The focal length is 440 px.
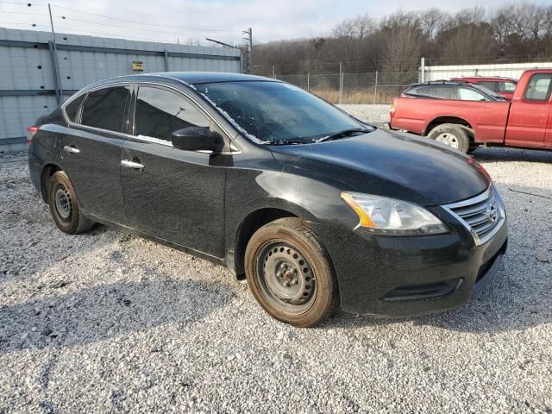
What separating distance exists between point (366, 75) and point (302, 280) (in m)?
31.0

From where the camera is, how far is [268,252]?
3.03 m

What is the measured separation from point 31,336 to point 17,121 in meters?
10.1

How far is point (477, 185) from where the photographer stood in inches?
118

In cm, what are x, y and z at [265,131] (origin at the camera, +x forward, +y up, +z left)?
(328, 57, 8)

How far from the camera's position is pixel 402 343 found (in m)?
2.81

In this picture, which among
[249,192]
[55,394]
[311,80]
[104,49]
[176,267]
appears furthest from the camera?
[311,80]

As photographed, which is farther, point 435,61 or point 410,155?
point 435,61

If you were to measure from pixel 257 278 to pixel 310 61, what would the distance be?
61612 millimetres

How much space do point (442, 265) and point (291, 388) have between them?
3.68 feet

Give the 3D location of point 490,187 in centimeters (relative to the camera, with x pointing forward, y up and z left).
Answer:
(317, 14, -156)

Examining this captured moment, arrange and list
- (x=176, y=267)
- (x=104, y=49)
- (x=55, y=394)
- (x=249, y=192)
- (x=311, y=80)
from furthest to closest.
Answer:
(x=311, y=80), (x=104, y=49), (x=176, y=267), (x=249, y=192), (x=55, y=394)

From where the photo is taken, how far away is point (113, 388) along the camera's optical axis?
2416 millimetres

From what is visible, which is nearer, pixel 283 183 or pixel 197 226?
pixel 283 183

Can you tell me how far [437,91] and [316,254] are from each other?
8.27 metres

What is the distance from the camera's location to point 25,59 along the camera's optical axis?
1118 cm

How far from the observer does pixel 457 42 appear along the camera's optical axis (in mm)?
54156

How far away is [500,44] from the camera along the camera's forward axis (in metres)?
58.3

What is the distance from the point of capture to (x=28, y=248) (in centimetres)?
446

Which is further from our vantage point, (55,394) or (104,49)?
(104,49)

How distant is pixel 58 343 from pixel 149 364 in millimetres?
700

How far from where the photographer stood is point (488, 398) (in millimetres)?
2312

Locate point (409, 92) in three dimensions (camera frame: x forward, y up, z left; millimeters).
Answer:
(9844, 2582, -3011)
